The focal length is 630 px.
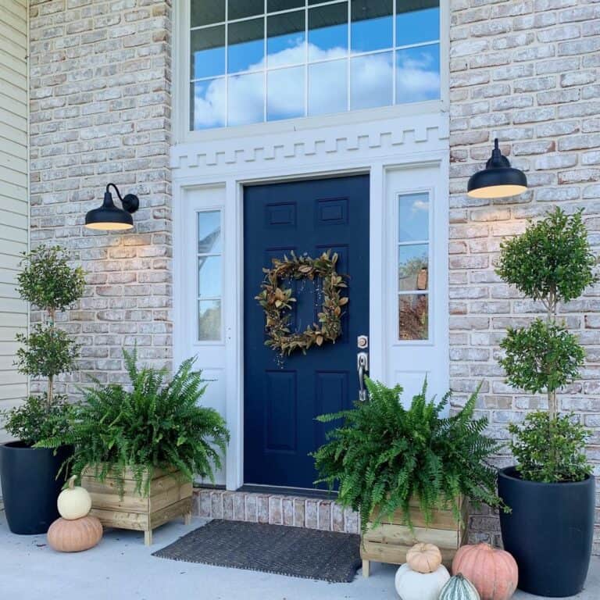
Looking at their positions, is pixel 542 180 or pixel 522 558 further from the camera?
pixel 542 180

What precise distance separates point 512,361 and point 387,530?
3.20ft

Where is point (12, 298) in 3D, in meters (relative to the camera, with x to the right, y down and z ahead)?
(-1.93, -0.01, 4.22)

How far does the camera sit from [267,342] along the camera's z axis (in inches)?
152

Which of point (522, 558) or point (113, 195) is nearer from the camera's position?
point (522, 558)

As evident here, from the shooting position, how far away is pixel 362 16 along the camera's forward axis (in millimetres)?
3775

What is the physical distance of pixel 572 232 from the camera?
9.18ft

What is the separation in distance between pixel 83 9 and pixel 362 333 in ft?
9.53

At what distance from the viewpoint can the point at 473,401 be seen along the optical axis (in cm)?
298

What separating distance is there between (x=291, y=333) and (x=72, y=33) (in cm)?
257

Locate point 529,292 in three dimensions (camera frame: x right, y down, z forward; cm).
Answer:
(106, -3, 289)

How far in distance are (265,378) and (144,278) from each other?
40.1 inches

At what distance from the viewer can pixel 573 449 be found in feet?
9.07

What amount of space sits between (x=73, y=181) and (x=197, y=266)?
107 cm

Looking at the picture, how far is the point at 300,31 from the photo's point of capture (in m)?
3.91

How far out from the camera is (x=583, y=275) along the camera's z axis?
2.77 m

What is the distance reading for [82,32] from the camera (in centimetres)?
428

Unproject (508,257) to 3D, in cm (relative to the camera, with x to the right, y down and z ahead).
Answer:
(97, -20, 290)

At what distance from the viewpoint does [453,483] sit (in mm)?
2697

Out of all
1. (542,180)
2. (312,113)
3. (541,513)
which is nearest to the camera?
(541,513)

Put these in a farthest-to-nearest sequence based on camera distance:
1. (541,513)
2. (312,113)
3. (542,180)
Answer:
1. (312,113)
2. (542,180)
3. (541,513)

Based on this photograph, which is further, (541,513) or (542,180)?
(542,180)

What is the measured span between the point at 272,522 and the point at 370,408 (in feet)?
3.79
